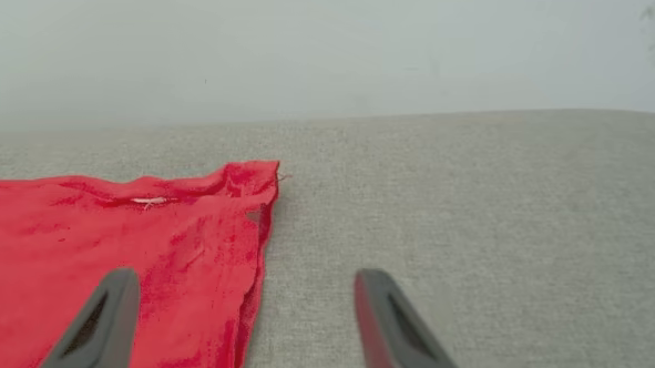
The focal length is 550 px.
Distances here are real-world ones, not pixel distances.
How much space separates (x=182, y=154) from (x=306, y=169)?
91 mm

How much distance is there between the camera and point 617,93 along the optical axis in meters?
0.60

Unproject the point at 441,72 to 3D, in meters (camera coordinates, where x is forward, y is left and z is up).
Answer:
(0.585, -0.110, 0.110)

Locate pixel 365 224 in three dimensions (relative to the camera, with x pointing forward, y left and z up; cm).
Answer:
(29.6, -1.9, -2.2)

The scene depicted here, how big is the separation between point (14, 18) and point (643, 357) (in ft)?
1.93

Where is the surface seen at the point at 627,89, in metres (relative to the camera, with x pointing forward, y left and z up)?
(0.603, -0.295, 0.092)

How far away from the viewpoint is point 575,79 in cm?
59.6

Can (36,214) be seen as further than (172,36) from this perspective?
No

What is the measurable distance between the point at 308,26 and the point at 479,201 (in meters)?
0.31

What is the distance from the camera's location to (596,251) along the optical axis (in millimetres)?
284

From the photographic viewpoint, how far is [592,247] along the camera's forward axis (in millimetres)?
286

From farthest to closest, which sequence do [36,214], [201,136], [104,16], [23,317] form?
[104,16] > [201,136] > [36,214] > [23,317]

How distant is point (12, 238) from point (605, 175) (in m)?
0.34

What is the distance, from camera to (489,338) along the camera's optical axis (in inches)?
9.12

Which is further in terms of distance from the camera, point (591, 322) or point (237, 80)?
point (237, 80)

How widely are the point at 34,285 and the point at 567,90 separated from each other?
0.54m

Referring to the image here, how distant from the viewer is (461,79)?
1.933 feet

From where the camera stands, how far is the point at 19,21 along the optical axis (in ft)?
1.75

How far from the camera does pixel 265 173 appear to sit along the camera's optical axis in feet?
0.97

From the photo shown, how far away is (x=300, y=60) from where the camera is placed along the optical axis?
570 mm

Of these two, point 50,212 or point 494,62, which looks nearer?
point 50,212

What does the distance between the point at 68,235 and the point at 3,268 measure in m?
0.04

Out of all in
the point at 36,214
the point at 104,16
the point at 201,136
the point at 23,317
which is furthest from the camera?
the point at 104,16
